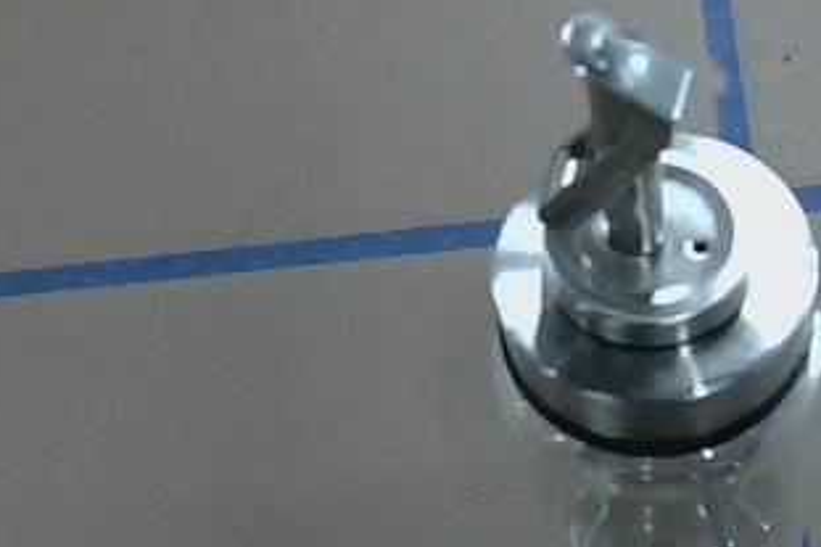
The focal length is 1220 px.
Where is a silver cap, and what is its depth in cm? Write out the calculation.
Pixel: (656, 276)
Opposite edges: (517, 204), (815, 295)
Size in pixels = √((815 − 517)² + (295 − 204)²) = 312 px
Real size ≈ 5.1 cm
Distance from the camera = focal length × real size / size in pixels = 1220 × 5.1 / 312 = 19.9 cm
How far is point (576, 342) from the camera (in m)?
0.19
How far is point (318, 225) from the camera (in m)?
0.40
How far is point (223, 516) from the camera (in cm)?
36.1
